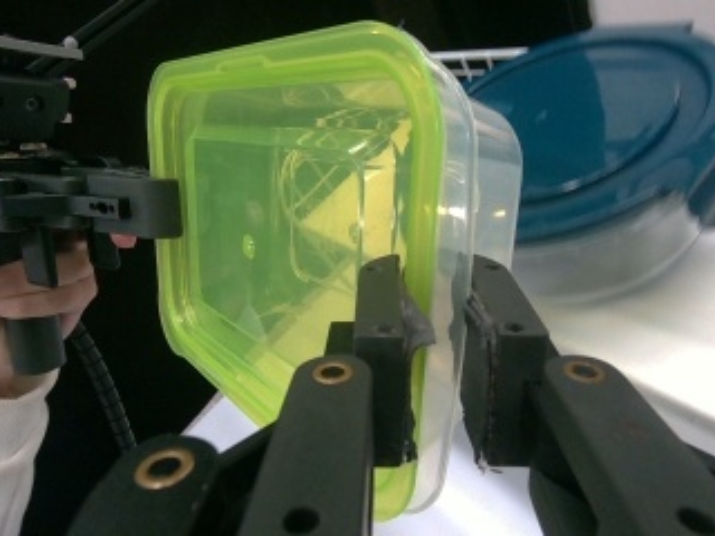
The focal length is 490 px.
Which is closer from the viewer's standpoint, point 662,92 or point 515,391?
point 515,391

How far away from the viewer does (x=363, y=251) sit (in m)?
0.175

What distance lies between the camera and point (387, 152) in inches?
6.46

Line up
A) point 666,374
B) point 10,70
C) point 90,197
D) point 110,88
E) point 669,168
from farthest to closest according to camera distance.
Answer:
point 110,88, point 666,374, point 10,70, point 90,197, point 669,168

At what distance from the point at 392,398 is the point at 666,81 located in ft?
0.681

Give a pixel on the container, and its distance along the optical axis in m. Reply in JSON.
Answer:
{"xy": [298, 188], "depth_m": 0.189}

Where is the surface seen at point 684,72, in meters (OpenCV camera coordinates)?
(0.141, -0.084, 0.199)

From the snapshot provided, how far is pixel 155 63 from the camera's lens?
3.597 feet

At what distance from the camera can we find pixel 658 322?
38.4 centimetres

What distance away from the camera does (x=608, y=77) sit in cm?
22.7

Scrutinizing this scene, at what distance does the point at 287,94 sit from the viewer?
0.592 feet

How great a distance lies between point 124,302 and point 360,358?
4.279ft

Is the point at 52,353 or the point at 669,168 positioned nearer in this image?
the point at 669,168

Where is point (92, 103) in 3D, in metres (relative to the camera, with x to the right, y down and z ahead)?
(-0.553, -0.344, 1.048)

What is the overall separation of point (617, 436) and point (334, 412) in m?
0.034

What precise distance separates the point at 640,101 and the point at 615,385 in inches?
7.42

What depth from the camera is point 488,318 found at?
0.263 feet

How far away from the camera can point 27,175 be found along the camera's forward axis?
21.8 centimetres
